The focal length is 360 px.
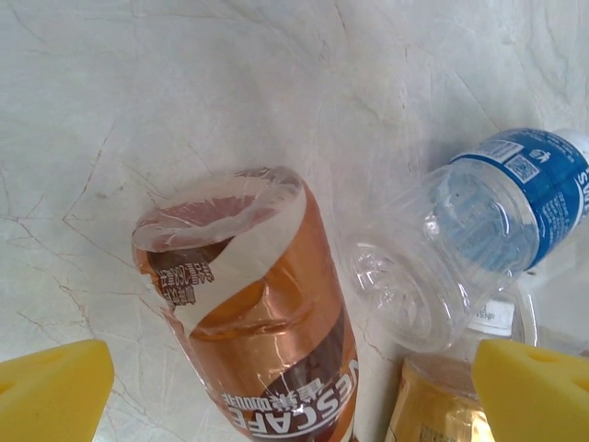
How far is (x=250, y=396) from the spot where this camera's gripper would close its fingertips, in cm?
2.6

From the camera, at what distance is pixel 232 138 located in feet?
0.49

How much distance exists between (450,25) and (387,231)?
0.13 m

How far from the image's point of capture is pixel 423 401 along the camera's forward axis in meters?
0.18

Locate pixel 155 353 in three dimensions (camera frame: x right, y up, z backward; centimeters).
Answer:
(-5.4, -5.3, -14.5)

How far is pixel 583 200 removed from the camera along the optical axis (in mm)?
169

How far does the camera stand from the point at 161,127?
5.41 inches

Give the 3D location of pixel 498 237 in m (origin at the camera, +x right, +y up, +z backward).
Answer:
(0.097, -0.007, -0.166)

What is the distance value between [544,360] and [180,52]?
0.15m

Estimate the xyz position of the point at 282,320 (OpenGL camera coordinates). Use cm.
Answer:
(-0.2, -2.7, -10.0)

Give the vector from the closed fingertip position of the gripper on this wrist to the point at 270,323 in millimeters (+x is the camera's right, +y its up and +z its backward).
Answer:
(-6, 7, -7)

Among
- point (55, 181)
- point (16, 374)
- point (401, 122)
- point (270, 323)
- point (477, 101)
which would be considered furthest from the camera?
point (477, 101)

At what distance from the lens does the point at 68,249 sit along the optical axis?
0.13 metres

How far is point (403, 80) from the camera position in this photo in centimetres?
19.1

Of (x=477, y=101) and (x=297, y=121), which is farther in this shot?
(x=477, y=101)

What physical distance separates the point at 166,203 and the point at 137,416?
87mm

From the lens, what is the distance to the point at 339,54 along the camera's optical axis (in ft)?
0.56

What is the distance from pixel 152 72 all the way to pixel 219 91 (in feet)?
0.09

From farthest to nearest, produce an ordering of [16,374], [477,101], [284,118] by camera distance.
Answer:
[477,101], [284,118], [16,374]

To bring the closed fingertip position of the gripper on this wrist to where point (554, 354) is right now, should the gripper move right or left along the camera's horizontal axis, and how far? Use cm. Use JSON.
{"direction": "right", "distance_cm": 5.8}

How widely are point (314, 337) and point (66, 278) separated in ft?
0.30

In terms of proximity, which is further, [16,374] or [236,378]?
[236,378]

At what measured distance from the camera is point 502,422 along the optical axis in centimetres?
8.2

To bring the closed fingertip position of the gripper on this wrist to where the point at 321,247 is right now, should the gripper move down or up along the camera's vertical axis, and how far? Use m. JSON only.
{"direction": "up", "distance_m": 0.028}

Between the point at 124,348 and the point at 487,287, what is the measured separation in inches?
6.22

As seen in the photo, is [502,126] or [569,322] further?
[569,322]

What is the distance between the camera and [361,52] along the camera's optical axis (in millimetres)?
176
